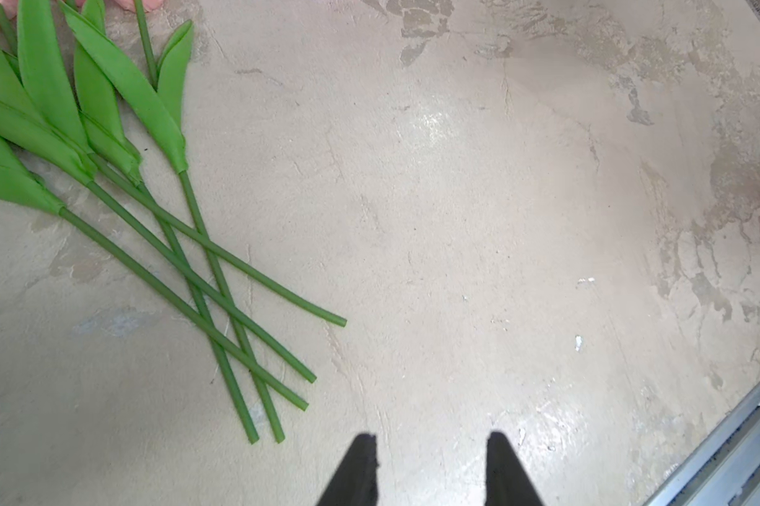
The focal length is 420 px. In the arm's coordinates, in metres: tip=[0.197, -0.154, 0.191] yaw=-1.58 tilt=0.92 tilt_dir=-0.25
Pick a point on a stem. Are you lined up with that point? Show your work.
Stem: pixel (68, 216)
Going straight down, the gripper lands at: (346, 429)
Gap right in the picture ~ -0.167 m
Gap up in the picture ~ 0.105 m
Picture right, in the arm's axes = (cos(yaw), sin(yaw)) = (cos(-1.58), sin(-1.58)) = (-0.009, -1.000)
Picture up, in the arm's axes = (-sin(yaw), cos(yaw)) = (1.000, -0.009)
Move = gap right * picture right + gap up * picture up = -0.167 * (-0.009, -1.000) + 0.105 * (1.000, -0.009) = (0.107, 0.166) m
Target = tip + move = (0.197, -0.154) + (0.107, 0.166) = (0.304, 0.012) m
Length of the move = sqrt(0.107**2 + 0.166**2) = 0.197 m
Lined up (within 0.02 m)? 0.197 >= 0.02, so no
